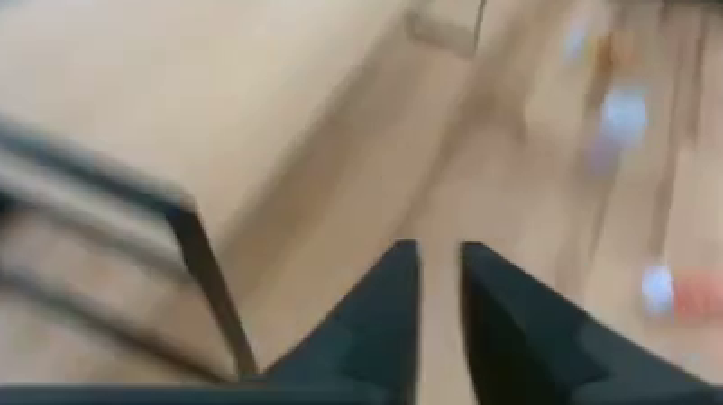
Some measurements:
Identify the one closer to the camera: pixel 518,303 or pixel 372,13. pixel 518,303
Pixel 118,144 is how far from the camera, in centimetres? Round it. Don't use digits. twenty-one centimetres
camera to pixel 662,258 distance pls
(in centimetres) Round it. Don't use digits. thirty-five centimetres
Compared with pixel 660,72, is pixel 222,213 closer to the camera? yes
Distance of pixel 648,71 from the lens, in centimetres? Round it. Don't use digits. forty-four centimetres
What's the spatial distance between pixel 648,71 and pixel 118,144, in centimetres? Round it. Don't use digits. forty centimetres
